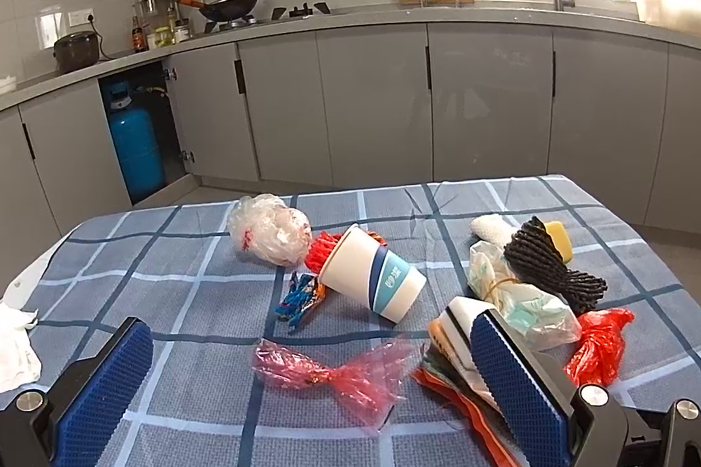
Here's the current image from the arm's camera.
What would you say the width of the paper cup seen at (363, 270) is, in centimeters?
A gripper closing on the paper cup seen at (363, 270) needs an opening of about 5.6 centimeters.
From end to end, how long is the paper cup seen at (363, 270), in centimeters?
A ruler laid along the paper cup seen at (363, 270) would read about 8.7 centimeters.
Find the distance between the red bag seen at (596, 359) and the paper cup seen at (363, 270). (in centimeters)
The actual distance between the red bag seen at (596, 359) and the paper cup seen at (363, 270) is close to 21.9 centimeters.
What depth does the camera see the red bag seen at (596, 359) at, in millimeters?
Seen from the camera, the red bag seen at (596, 359) lies at a depth of 222 millimeters.
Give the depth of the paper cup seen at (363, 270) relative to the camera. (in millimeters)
The distance from the camera to the paper cup seen at (363, 270) is 348 millimeters.
